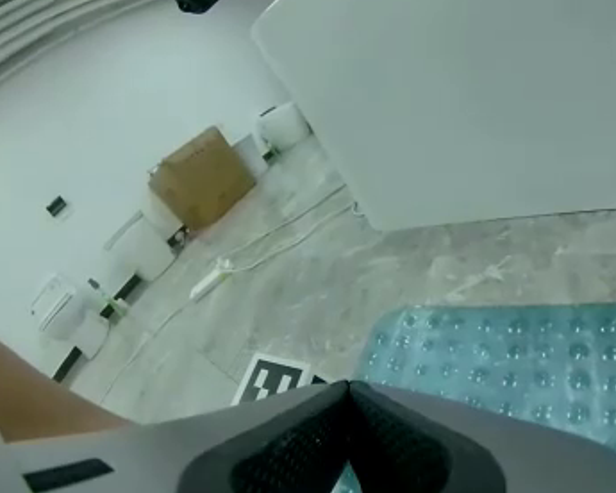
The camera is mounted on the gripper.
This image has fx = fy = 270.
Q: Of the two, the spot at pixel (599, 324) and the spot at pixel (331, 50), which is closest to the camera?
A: It looks like the spot at pixel (599, 324) is nearer.
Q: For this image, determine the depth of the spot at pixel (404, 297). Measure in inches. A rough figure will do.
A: Roughly 19 inches from the viewpoint.
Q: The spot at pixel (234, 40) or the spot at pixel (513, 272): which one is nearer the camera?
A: The spot at pixel (513, 272), I think.
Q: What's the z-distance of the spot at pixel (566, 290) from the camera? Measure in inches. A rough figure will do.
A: About 11 inches.
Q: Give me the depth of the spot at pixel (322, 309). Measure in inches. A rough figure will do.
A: Looks like 24 inches.
